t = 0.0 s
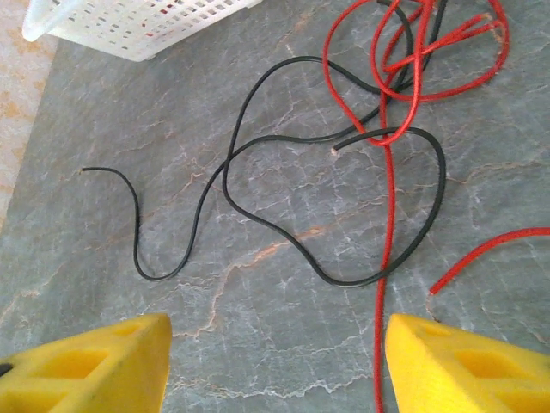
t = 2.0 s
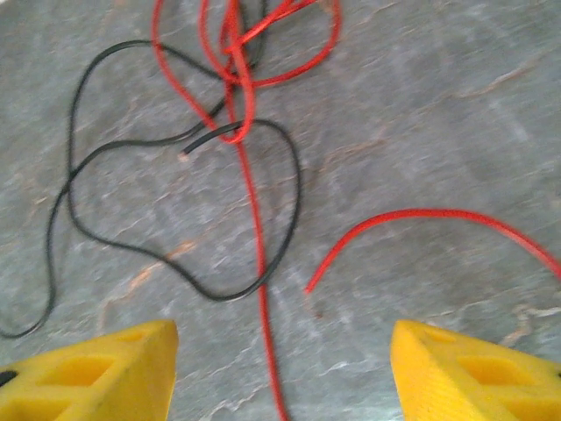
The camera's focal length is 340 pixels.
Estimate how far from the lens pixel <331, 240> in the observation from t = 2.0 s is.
15.9 centimeters.
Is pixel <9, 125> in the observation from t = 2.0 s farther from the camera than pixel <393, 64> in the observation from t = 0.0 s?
Yes.
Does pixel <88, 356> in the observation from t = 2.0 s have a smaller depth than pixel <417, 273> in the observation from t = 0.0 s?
Yes.
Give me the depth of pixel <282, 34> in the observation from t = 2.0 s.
17.4 centimeters.
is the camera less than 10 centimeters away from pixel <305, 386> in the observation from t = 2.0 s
No.
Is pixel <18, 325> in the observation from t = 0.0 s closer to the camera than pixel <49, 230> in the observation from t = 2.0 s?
No.
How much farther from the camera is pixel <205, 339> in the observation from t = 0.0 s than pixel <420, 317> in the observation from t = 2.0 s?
9.0 centimeters.
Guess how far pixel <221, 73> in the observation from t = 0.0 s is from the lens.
30.3 centimeters.
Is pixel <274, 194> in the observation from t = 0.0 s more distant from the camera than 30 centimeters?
No.
